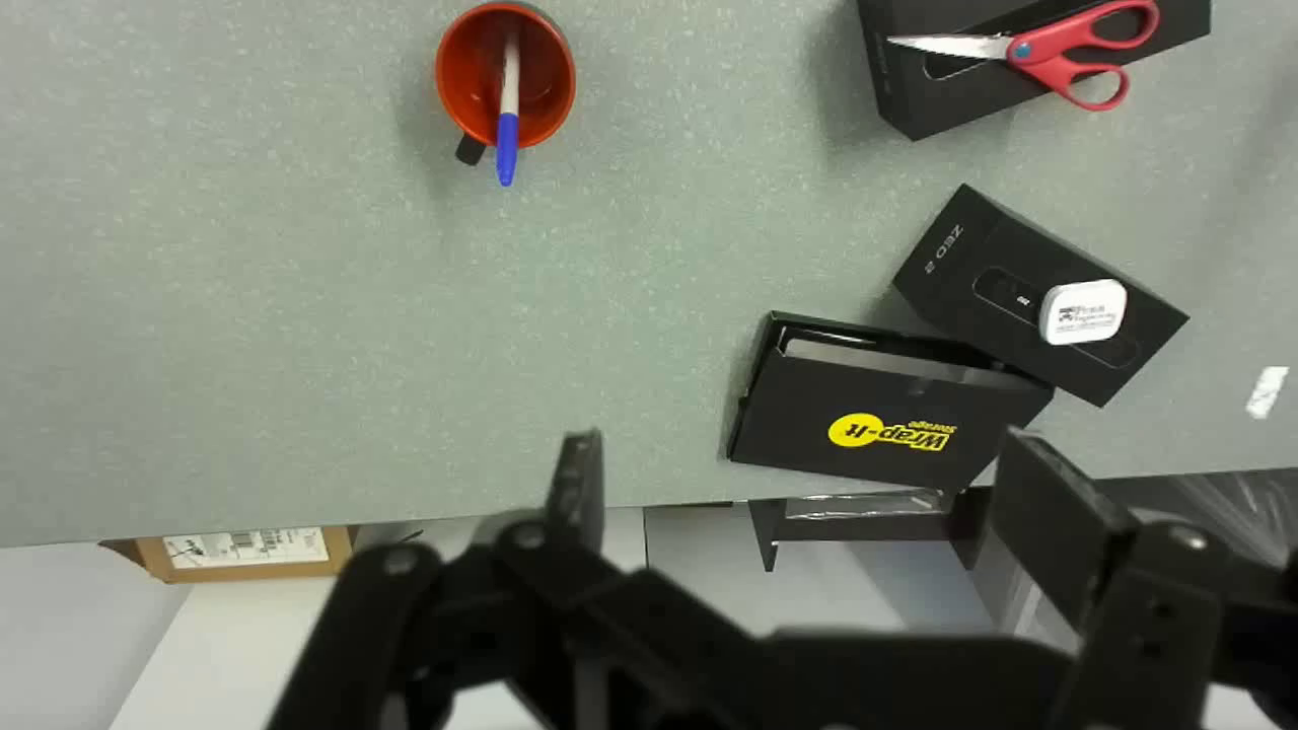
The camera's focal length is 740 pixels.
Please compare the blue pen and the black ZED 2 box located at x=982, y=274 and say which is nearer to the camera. the blue pen
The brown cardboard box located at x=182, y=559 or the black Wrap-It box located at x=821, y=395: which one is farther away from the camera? the brown cardboard box
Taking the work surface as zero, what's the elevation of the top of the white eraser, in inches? 3.7 in
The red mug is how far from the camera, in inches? 20.7 in
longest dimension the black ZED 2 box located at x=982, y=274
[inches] 8.4 in
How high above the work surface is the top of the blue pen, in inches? 4.4 in
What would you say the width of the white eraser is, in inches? 2.6 in
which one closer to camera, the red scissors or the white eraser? the red scissors
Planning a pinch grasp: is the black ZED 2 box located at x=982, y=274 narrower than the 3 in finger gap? no
